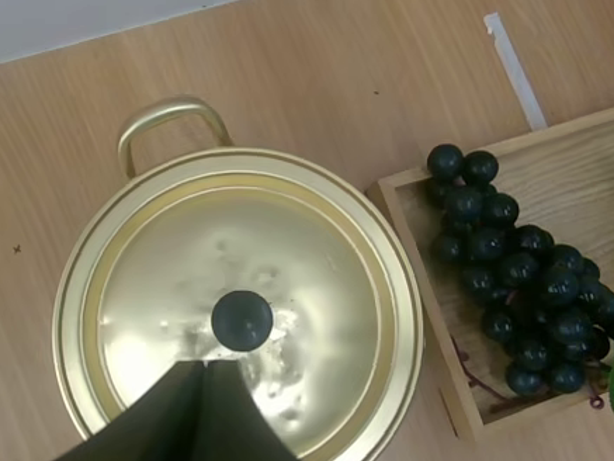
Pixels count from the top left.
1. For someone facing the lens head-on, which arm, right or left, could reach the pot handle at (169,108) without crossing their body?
right
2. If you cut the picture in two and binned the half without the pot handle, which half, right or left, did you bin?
right
